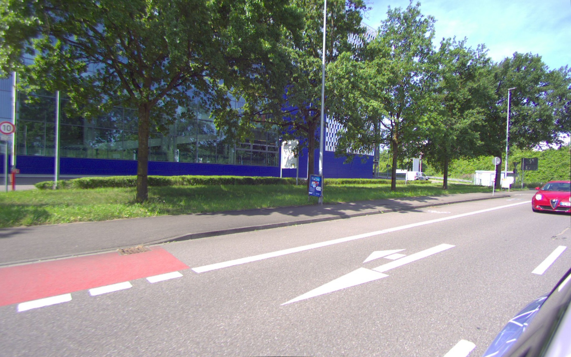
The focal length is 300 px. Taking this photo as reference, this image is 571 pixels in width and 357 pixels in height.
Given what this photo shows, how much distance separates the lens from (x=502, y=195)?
890 inches

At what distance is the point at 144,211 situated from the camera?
9043mm

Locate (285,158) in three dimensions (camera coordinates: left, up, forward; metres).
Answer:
(-0.30, 1.50, 27.23)

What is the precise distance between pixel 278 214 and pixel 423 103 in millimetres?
16697

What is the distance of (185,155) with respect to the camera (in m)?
52.6

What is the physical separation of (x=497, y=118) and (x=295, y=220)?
3640 cm

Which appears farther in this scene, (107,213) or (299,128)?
(299,128)

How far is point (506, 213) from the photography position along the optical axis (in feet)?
40.0

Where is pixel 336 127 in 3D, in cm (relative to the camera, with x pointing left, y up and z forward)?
(-965, 812, 5202)

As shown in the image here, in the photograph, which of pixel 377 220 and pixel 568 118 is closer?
pixel 377 220

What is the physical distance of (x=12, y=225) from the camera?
22.5 feet

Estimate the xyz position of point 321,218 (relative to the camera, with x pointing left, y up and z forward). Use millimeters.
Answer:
(-1324, -1376, 9741)

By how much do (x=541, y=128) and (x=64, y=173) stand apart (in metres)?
49.1

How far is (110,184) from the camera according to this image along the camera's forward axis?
17358mm

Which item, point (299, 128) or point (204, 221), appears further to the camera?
point (299, 128)

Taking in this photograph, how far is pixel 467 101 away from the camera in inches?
1204

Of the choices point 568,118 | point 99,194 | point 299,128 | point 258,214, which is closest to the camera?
point 258,214

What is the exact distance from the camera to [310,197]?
13.1 m

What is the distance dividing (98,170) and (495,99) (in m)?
41.9

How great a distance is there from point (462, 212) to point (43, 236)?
14093mm

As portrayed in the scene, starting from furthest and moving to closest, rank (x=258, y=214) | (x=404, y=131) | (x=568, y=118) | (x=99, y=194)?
(x=568, y=118) > (x=404, y=131) > (x=99, y=194) > (x=258, y=214)

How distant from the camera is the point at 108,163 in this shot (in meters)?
29.7

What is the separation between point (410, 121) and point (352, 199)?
13.3 m
